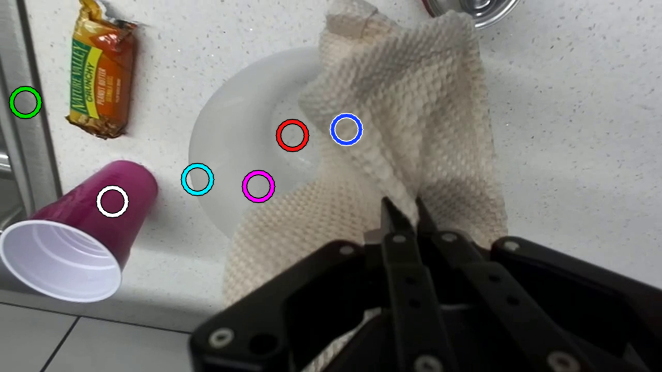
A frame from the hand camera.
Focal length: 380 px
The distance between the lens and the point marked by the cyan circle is 30 cm.
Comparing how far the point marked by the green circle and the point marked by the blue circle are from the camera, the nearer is the point marked by the blue circle.
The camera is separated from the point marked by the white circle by 34 cm.
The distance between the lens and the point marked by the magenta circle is 37 cm.
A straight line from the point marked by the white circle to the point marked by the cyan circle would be 10 cm long.
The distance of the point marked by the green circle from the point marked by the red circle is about 25 cm.
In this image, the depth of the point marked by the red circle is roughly 36 cm.
